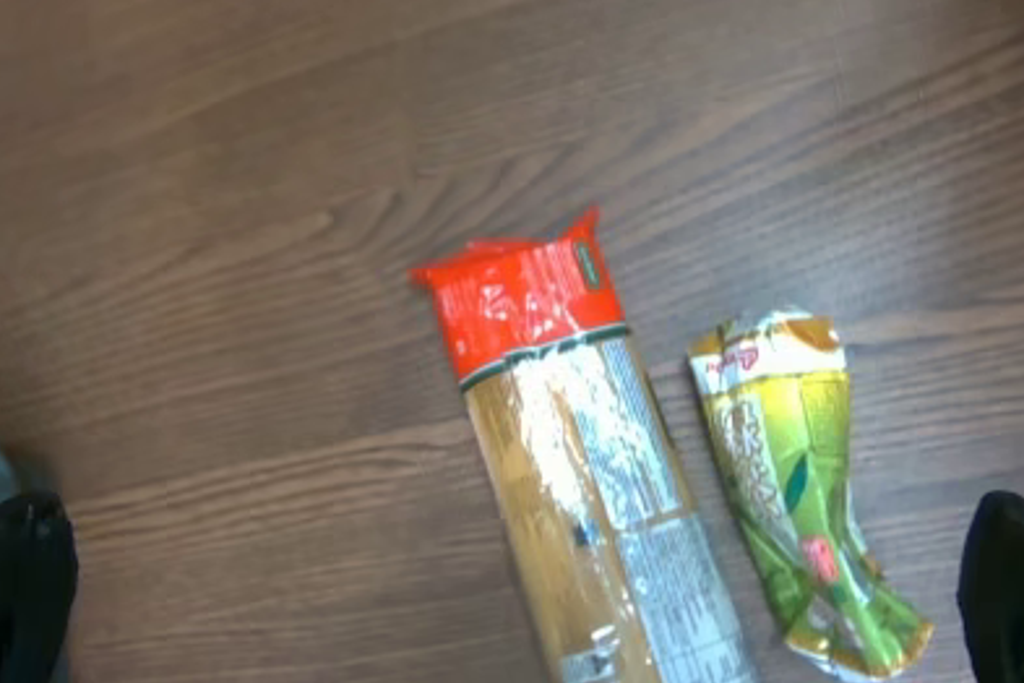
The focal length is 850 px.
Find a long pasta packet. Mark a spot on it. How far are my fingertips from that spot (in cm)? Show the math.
Where the fingertips would meet: pixel (496, 539), depth ≈ 9.5 cm
Long pasta packet: pixel (618, 574), depth ≈ 33.7 cm
Forward = object depth - fingertip depth = 33.7 - 9.5 = 24.2 cm
Right of the fingertips ≈ 4.6 cm
Down from the fingertips ≈ 10.0 cm
Straight-line distance = sqrt(forward^2 + right^2 + down^2) = sqrt(24.2^2 + 4.6^2 + 10.0^2) = 26.6 cm
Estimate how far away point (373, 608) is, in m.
0.393
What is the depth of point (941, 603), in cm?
8.9
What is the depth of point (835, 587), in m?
0.313
